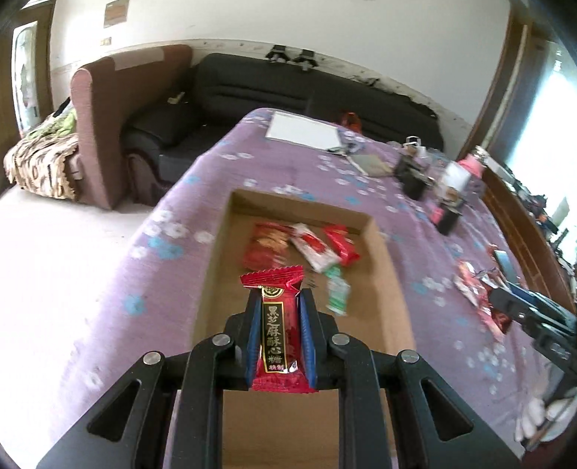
<question>camera to the white sheet at x=304, y=131 distance pls
1. 1.092 meters 2. 0.565 meters</question>
<answer>2.</answer>
<question>What's the distance to the open cardboard box at x=216, y=252 from the camera position?
1. 0.115 meters 2. 0.468 meters 3. 0.946 meters 4. 0.232 meters</question>
<answer>4.</answer>
<question>Compute the norm of the vector from the open cardboard box at x=216, y=252 to the white sheet at x=304, y=131.
1. 0.457 meters 2. 0.279 meters</question>
<answer>1.</answer>
<question>Find the depth of the brown armchair at x=101, y=133.
1. 0.405 meters 2. 0.786 meters 3. 1.526 meters</question>
<answer>2.</answer>
<question>Tell me which of point x=210, y=134 and the long red candy bar at x=280, y=327 is more distant from the lens.
1. point x=210, y=134 2. the long red candy bar at x=280, y=327</question>
<answer>1.</answer>
